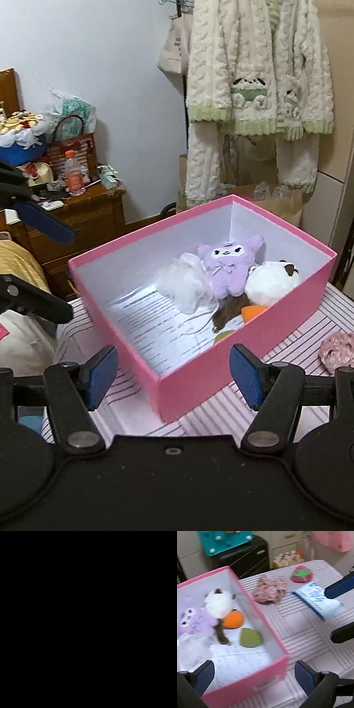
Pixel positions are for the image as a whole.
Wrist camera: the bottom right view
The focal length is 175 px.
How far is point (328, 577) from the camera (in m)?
0.52
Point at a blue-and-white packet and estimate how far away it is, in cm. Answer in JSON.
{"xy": [317, 601], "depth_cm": 43.8}
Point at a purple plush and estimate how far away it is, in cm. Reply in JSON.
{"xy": [195, 623], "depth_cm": 38.1}
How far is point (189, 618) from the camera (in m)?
0.39
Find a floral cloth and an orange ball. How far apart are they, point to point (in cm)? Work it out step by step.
Floral cloth: at (269, 591), depth ~ 44.2 cm
Orange ball: at (233, 620), depth ~ 41.0 cm
Gap across the image ~ 11.7 cm
Depth gap = 44.2 - 41.0 = 3.2 cm
Straight-line distance = sqrt(gap across the image**2 + depth gap**2) = sqrt(11.7**2 + 3.2**2) = 12.1 cm
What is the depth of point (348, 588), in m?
0.18
